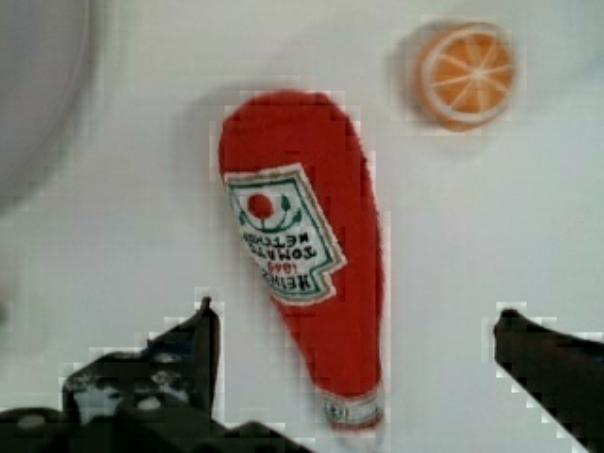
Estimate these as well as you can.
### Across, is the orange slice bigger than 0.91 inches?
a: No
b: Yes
b

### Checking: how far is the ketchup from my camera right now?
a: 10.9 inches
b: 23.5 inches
a

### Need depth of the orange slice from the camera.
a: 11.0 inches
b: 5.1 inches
a

